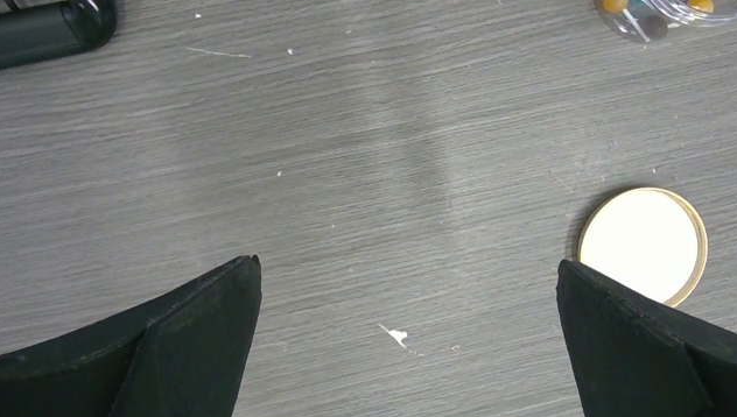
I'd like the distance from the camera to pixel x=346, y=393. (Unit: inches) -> 13.1 in.
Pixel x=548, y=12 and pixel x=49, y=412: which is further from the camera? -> Pixel x=548, y=12.
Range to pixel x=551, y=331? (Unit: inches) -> 12.8 in.
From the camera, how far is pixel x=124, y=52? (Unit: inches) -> 12.0 in.
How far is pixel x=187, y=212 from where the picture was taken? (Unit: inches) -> 12.5 in.
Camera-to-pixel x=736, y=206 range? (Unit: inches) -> 12.3 in.
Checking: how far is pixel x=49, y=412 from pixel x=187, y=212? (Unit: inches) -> 10.2 in.
